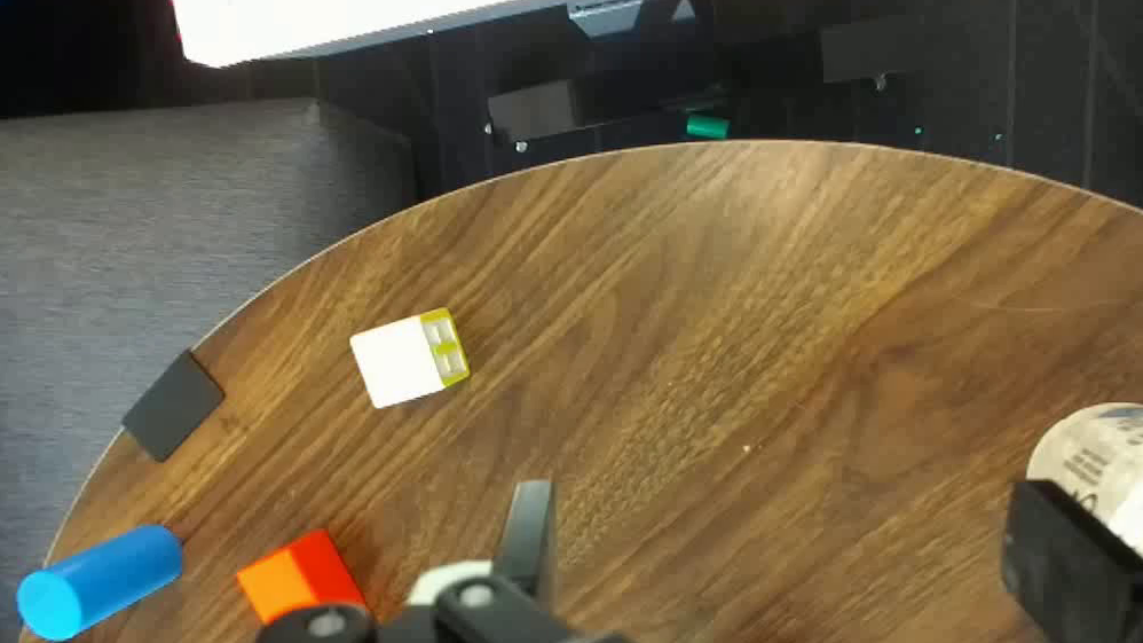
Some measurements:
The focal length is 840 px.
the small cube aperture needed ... 4.0 centimetres
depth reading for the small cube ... 32.5 centimetres
